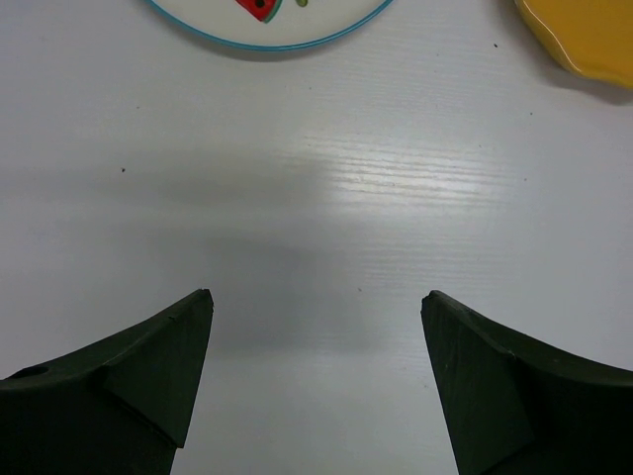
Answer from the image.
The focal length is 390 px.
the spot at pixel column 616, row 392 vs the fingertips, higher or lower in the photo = Lower
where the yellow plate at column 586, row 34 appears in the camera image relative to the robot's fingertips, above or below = Above
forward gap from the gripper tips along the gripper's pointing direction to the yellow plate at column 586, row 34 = 166 mm
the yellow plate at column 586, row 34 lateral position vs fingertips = Right by 164 mm
